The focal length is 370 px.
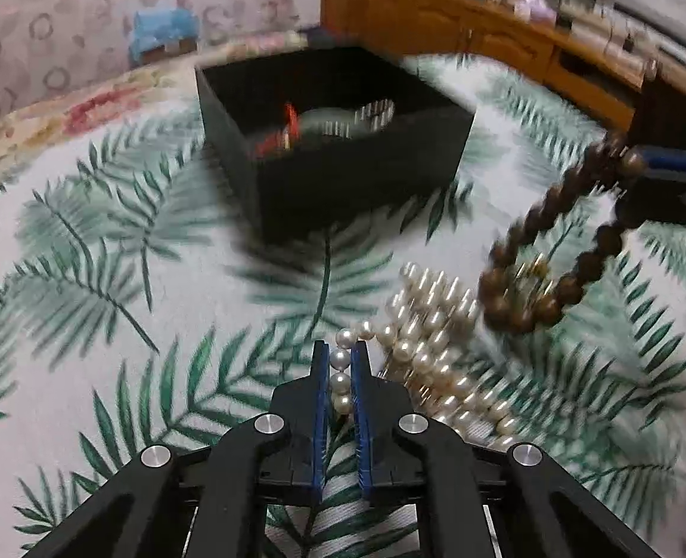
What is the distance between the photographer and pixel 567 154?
27.0 cm

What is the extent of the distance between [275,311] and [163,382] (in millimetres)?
59

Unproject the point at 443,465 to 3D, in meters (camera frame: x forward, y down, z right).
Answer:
(0.066, 0.038, 0.020)

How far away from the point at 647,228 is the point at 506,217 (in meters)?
0.148

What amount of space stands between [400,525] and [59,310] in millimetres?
185

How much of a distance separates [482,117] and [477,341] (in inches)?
8.79

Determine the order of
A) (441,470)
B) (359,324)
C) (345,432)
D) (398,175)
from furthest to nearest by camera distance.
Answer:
(398,175), (359,324), (345,432), (441,470)

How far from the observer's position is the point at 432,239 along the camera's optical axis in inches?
7.59

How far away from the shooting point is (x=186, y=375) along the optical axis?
0.455ft

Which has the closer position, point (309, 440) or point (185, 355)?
point (309, 440)

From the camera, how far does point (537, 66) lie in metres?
1.013

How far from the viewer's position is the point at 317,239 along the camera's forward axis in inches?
7.37

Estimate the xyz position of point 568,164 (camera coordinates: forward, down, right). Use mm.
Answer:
(259, -95, 193)

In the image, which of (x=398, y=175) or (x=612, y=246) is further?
(x=398, y=175)

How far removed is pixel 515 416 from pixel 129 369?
166 millimetres

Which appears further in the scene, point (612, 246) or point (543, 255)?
point (543, 255)

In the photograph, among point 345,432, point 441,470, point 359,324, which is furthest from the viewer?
point 359,324

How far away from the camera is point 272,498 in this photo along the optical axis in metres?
0.068

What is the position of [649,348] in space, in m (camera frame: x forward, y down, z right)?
(0.157, 0.043, 0.180)

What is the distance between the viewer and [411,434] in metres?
0.076

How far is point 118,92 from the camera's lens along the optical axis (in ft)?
2.970

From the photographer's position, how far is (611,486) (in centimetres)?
11.2

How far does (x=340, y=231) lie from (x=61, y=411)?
0.165 m
